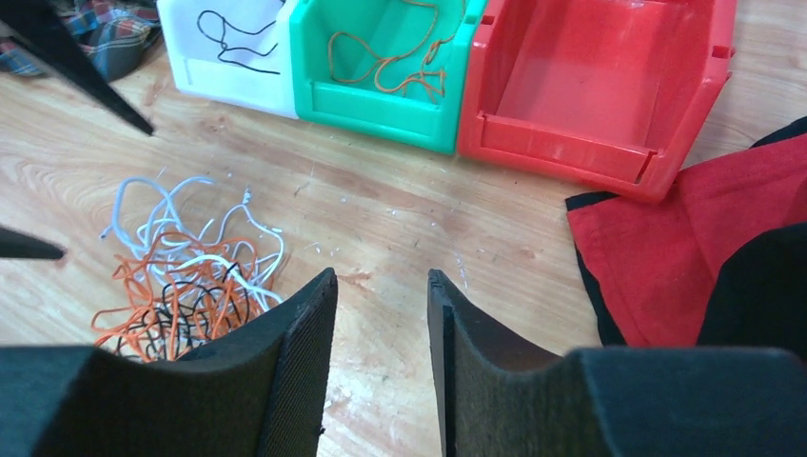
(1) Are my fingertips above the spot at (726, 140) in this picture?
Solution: No.
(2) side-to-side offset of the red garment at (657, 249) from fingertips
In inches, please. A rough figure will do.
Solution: I'd say 6 in to the right.
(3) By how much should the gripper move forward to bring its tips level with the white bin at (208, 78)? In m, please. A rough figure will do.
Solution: Around 0.21 m forward.
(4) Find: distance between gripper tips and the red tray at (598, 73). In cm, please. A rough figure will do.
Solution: I estimate 24 cm.
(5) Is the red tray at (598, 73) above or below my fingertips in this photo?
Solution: In the photo, the red tray at (598, 73) is above the fingertips.
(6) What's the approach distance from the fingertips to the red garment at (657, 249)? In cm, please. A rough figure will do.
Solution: 6 cm.
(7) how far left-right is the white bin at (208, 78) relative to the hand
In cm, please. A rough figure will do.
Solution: About 14 cm to the left.
